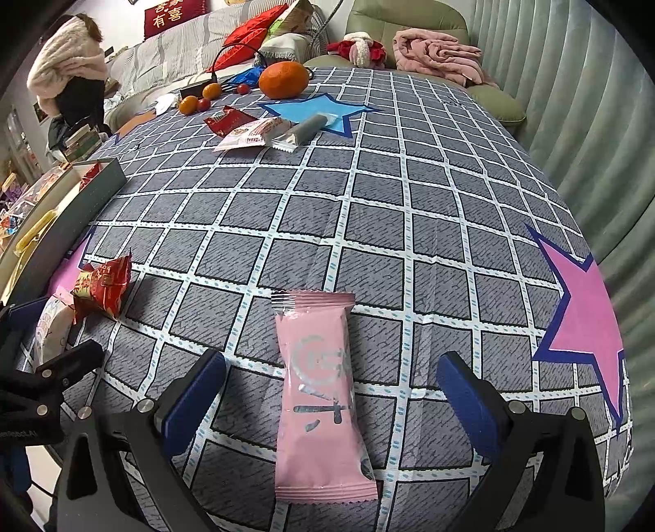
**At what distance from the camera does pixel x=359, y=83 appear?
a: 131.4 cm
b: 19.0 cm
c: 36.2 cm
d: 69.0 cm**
c

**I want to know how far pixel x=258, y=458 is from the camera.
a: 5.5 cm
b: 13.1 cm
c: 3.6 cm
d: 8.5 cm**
d

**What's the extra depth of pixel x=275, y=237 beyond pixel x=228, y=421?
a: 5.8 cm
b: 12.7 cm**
a

